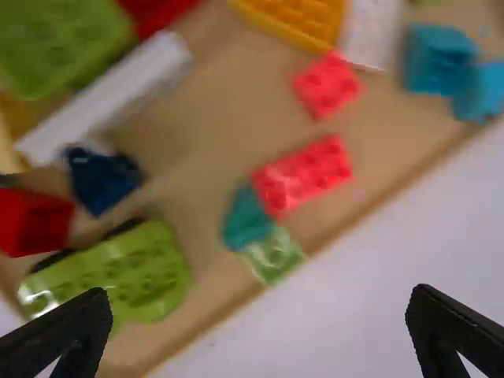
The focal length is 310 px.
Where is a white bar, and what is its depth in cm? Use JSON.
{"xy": [110, 94], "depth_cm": 15.8}
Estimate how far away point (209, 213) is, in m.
0.211
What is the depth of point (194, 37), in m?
0.196
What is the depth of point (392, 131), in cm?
21.4
